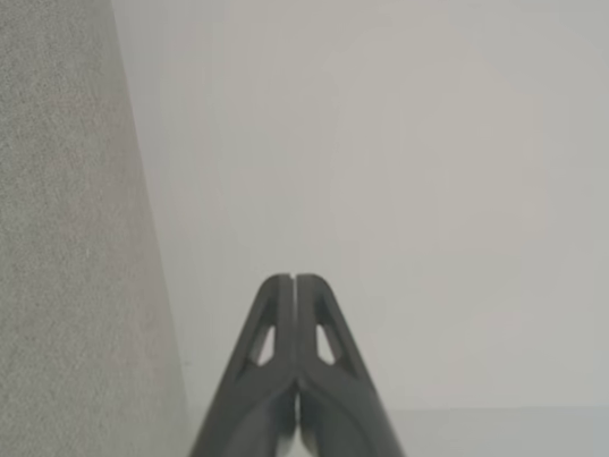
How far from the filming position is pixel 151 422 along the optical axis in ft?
1.380

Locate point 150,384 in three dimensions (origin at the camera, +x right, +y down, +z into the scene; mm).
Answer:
(-115, 117, 420)

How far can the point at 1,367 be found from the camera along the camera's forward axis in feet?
0.754

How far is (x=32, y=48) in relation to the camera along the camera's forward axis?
250 millimetres

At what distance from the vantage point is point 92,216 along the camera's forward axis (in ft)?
1.023

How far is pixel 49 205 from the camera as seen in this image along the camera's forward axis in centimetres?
26.5

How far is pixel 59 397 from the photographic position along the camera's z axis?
0.277 metres

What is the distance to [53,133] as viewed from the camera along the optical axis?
0.270 m

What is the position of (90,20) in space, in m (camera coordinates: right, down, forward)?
(-0.128, -0.123, 0.323)

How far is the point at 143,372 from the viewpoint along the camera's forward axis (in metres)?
0.402

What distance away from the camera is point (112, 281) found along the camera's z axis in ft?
1.122

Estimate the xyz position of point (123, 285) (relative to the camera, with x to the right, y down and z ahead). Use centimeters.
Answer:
(-11.7, 3.6, 35.8)
